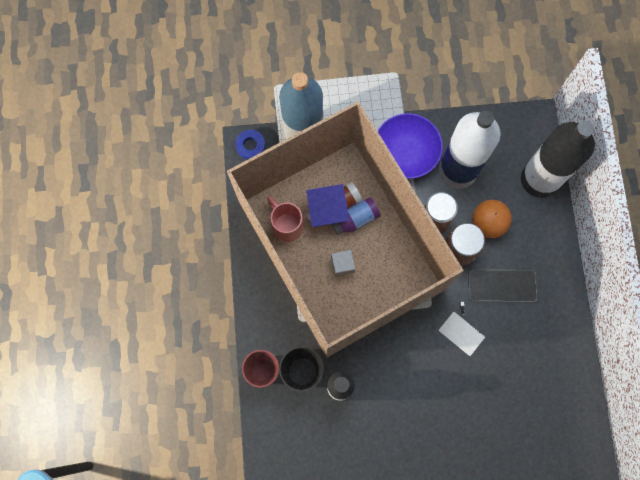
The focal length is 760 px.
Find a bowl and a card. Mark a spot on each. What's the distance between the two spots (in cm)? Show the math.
Bowl: pixel (412, 143), depth ≈ 174.4 cm
Card: pixel (461, 333), depth ≈ 164.8 cm
Difference in the image plane ≈ 43.3 cm
Depth difference = 174.4 - 164.8 = 9.6 cm
Distance = √(difference in the image plane² + depth difference²) = √(43.3² + 9.6²) = 44.4 cm
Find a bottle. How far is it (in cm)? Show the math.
Location: (358, 216)
Opposite edges: (334, 230), (376, 205)
Apparent span = √((376 - 334)² + (230 - 205)²) = 49 px
Real span ≈ 10.7 cm
Distance from the camera = focal length · real span / apparent span = 760 · 10.7 / 49 = 166.0 cm
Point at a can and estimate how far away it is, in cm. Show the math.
Location: (441, 209)
Opposite edges: (433, 194), (450, 221)
Apparent span = √((450 - 433)² + (221 - 194)²) = 32 px
Real span ≈ 6.7 cm
Distance from the camera = focal length · real span / apparent span = 760 · 6.7 / 32 = 159.1 cm
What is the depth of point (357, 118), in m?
1.59
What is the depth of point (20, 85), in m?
2.67
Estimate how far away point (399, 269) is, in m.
1.68
